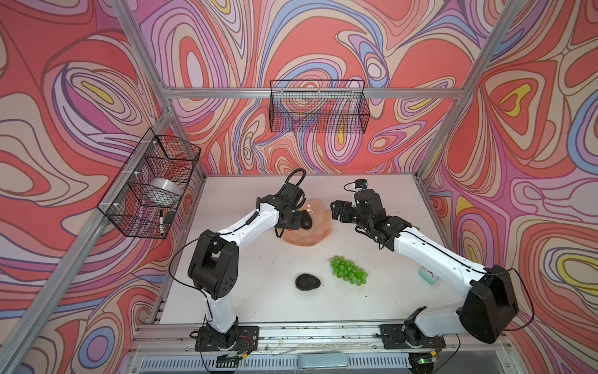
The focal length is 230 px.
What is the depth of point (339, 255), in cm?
93.5
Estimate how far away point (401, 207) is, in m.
1.114
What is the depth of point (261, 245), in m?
0.967
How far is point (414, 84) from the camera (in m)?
0.932
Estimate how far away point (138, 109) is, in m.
0.792
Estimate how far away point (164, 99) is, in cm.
90.7
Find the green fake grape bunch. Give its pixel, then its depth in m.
(347, 270), 0.852 m
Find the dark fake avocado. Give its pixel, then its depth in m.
(305, 282), 0.821 m
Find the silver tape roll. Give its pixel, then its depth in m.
(165, 184), 0.754 m
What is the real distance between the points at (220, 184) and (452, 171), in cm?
115.6
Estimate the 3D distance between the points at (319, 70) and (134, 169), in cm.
74.0
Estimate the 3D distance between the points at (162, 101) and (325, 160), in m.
0.778
